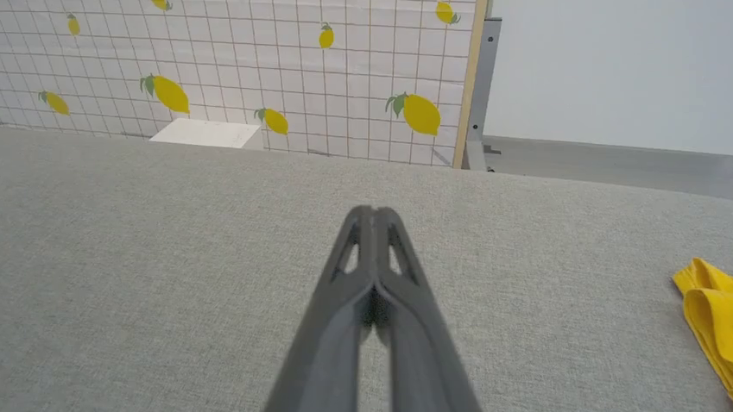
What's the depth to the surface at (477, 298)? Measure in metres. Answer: approximately 0.284 m
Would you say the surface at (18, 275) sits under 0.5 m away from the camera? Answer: yep
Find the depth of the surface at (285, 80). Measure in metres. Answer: approximately 0.917 m
